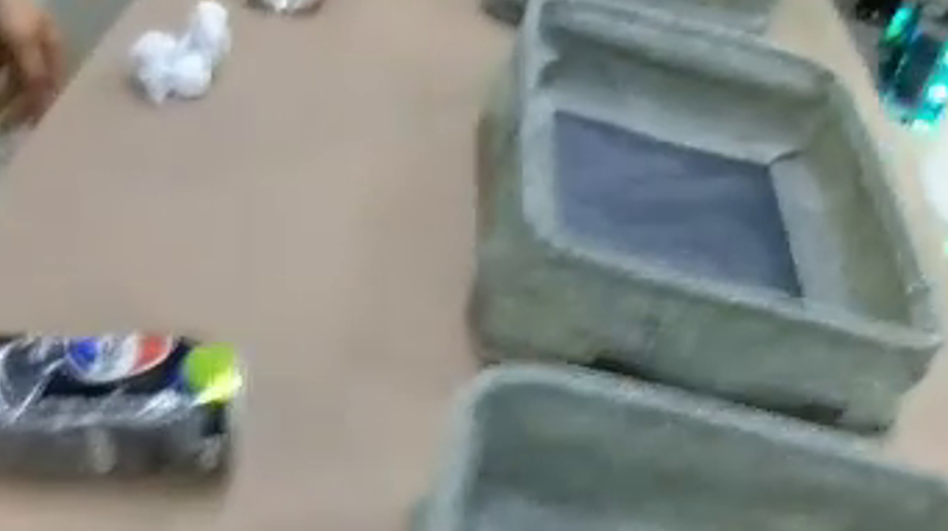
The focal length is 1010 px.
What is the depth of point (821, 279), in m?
0.557
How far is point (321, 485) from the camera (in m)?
0.416
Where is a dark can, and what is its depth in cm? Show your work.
Location: (132, 404)
Opposite edges: (104, 337), (104, 476)
Size in the image = 476 - 337 = 139 px
True size: about 5.7 cm
Distance = focal length * true size / size in the image = 1010 * 5.7 / 139 = 41.4 cm
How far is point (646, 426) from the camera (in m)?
0.360
